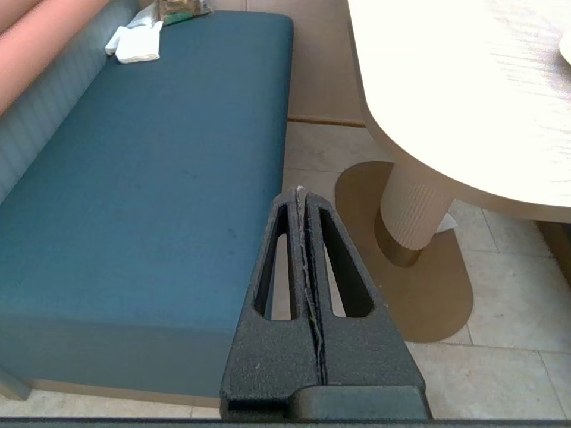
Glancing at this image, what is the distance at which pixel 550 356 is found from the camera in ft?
3.23

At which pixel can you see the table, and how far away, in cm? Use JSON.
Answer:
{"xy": [476, 107], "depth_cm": 46.4}

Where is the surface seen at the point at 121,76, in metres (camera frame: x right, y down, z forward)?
(-0.439, -0.367, 1.008)

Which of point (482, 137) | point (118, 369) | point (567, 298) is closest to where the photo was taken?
point (482, 137)

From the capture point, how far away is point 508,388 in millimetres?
929

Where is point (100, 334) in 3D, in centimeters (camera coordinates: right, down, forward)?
(-29.5, 19.2, 59.2)

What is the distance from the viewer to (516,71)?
52.8 cm

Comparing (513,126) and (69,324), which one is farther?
(69,324)

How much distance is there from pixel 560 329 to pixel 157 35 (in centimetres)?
140.8

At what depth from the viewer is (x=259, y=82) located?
1019 millimetres

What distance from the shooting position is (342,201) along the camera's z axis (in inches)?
51.77

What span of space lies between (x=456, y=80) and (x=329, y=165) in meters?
0.94

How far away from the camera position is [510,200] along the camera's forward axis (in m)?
0.36

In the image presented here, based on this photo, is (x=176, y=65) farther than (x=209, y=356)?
Yes

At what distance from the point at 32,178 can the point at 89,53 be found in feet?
1.47

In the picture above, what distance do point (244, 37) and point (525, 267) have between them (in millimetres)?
1091

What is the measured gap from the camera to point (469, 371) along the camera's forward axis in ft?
3.13

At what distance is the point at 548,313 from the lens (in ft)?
3.51
